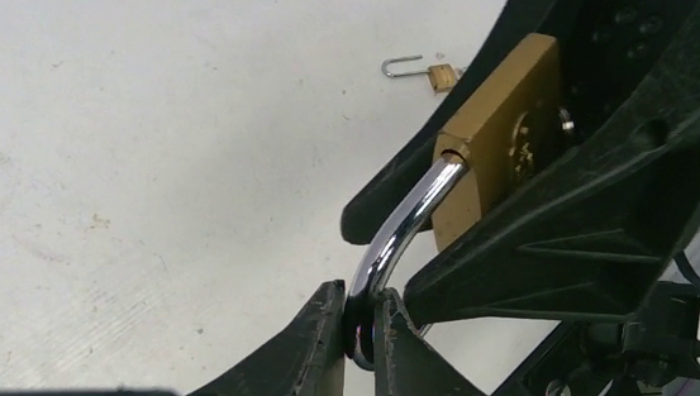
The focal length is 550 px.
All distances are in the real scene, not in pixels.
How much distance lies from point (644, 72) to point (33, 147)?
487 millimetres

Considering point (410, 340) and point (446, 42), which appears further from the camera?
point (446, 42)

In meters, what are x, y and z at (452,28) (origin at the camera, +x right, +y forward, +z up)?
(0.123, 0.658, 0.201)

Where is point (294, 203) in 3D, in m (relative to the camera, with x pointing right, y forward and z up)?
(-0.053, 0.536, -0.005)

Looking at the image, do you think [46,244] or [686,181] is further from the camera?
[46,244]

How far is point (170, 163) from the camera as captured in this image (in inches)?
20.27

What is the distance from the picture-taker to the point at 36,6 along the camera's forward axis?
52.8 centimetres

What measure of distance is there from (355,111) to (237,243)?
188mm

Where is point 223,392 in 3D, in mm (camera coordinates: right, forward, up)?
(-17, 75, -27)

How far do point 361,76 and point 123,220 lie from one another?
0.927 feet

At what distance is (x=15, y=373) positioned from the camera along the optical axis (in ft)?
1.411

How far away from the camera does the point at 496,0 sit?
0.692 metres

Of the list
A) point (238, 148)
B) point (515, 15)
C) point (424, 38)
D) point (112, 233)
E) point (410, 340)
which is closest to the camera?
point (410, 340)

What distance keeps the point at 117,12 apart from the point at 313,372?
0.551m

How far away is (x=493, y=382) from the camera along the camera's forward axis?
1.747 feet

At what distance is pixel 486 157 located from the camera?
0.155 metres

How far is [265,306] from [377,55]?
0.302m

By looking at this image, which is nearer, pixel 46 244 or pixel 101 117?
pixel 46 244

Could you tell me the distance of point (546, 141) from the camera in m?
0.172

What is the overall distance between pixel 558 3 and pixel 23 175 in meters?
0.462

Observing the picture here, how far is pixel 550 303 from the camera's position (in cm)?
16.7

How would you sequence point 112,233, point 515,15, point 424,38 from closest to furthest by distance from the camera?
point 515,15 → point 112,233 → point 424,38

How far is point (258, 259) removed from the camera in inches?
20.05
